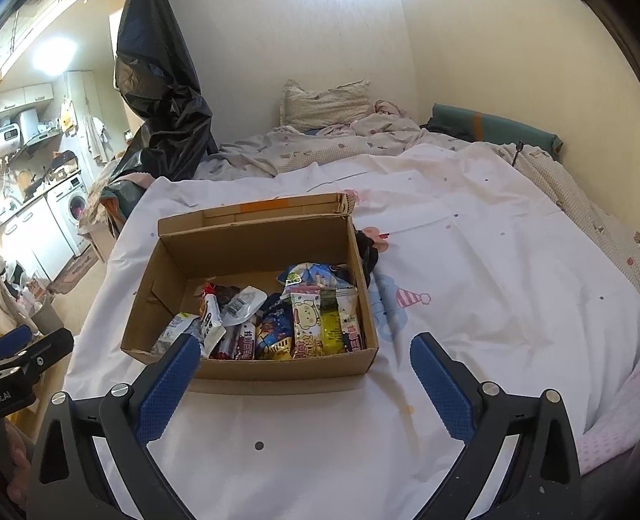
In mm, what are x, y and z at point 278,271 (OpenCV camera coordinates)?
(-65, 18, 399)

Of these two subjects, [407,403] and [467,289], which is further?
[467,289]

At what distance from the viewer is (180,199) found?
64.6 centimetres

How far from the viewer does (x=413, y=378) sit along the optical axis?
0.255m

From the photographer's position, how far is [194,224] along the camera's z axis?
455 mm

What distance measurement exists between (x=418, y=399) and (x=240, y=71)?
5.791ft

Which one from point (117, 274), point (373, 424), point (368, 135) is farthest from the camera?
point (368, 135)

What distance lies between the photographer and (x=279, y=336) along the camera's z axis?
28.2 centimetres

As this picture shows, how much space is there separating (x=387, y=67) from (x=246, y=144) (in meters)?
1.104

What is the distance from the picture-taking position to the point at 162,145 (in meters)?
0.739

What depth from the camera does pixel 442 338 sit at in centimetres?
29.1

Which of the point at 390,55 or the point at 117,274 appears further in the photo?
the point at 390,55

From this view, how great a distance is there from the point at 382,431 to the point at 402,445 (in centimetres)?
2.7

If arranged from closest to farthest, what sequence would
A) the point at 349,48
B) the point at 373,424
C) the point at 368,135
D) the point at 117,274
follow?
the point at 373,424
the point at 117,274
the point at 368,135
the point at 349,48

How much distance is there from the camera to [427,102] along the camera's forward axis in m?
1.389

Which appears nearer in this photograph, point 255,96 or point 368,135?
point 368,135

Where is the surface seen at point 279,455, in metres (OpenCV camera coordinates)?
(-0.038, 0.199, 0.204)

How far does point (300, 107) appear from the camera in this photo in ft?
4.452

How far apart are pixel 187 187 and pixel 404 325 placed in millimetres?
687

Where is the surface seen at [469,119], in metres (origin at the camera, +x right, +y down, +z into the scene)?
(0.774, -0.710, 1.003)

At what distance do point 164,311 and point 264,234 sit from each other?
18.7 centimetres

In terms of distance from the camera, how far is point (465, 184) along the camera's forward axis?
1.981 feet

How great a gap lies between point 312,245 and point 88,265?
2451 millimetres
